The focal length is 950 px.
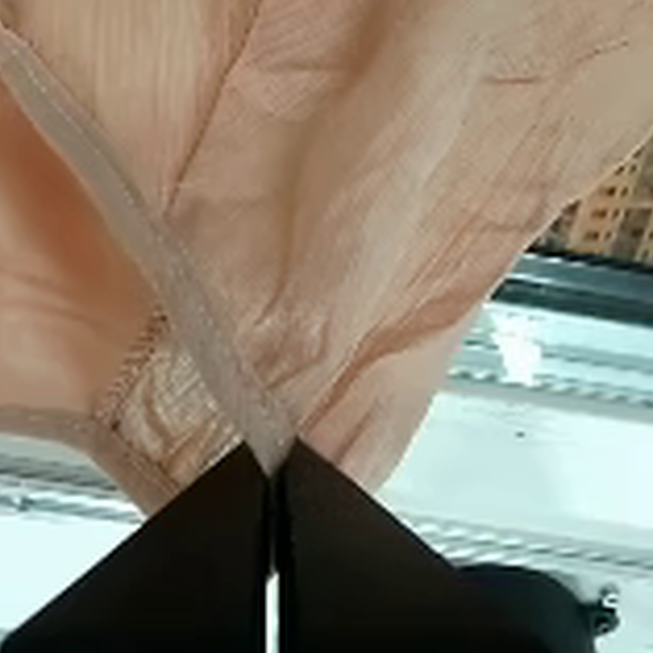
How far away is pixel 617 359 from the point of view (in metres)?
0.43

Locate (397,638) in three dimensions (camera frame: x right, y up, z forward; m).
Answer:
(0.007, -0.033, 0.100)

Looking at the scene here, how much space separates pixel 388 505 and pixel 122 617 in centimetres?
37.3

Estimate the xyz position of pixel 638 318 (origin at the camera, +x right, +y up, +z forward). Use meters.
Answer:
(0.132, 0.003, 0.416)

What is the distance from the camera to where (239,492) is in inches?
5.29

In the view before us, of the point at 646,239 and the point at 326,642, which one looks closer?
the point at 326,642

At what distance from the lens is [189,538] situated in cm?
11.8

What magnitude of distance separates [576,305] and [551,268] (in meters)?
0.02

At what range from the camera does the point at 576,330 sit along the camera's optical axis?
41.9 cm

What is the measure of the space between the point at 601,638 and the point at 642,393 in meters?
0.15

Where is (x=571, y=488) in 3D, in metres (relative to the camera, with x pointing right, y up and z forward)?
(0.117, -0.078, 0.460)

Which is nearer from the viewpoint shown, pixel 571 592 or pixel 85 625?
pixel 85 625

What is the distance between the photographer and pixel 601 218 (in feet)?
1.27

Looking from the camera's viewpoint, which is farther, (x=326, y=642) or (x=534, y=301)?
(x=534, y=301)

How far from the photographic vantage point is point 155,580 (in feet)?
0.35

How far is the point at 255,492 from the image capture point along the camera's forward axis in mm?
135

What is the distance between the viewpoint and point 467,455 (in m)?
0.45

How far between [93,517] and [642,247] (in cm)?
28.1

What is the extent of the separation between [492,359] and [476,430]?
0.125 ft

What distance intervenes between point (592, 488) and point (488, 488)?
0.05m

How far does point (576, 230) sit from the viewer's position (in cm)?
39.0
